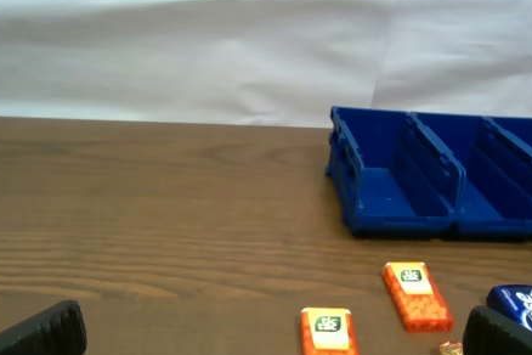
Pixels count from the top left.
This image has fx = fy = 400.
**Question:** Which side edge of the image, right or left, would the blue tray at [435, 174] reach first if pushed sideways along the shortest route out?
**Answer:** right

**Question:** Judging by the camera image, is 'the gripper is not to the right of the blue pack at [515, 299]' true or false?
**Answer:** true

